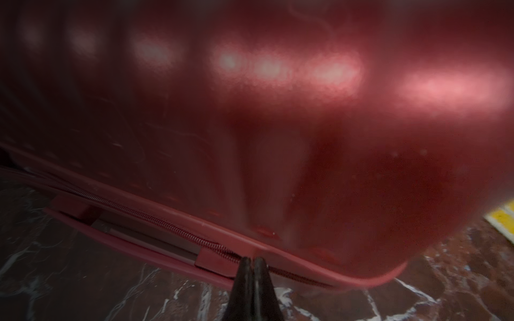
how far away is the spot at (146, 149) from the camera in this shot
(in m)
0.073m.

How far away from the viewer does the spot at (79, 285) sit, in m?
0.229m.

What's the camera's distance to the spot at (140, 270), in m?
0.236m.

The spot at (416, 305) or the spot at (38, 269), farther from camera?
The spot at (38, 269).

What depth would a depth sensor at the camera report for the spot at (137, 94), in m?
0.060m.

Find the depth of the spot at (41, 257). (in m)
0.251m.

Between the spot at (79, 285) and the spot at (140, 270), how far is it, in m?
0.076m.

